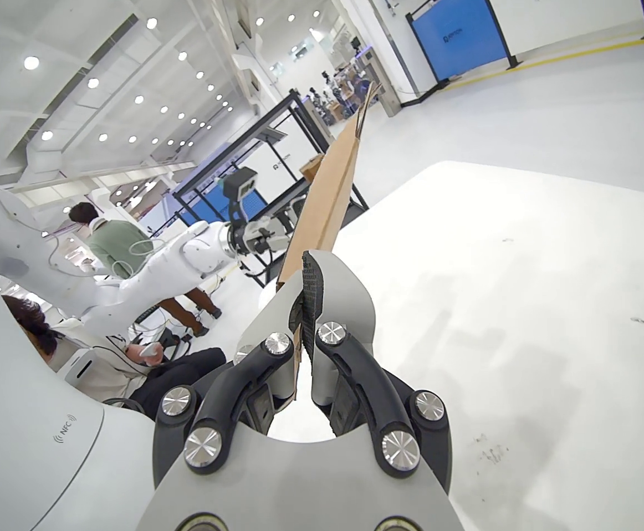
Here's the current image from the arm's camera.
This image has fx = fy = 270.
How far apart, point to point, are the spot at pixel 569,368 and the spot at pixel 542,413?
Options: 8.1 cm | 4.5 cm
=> 4.5 cm
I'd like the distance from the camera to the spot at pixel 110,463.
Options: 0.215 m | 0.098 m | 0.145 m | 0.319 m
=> 0.319 m
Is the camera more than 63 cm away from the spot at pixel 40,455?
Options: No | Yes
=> No
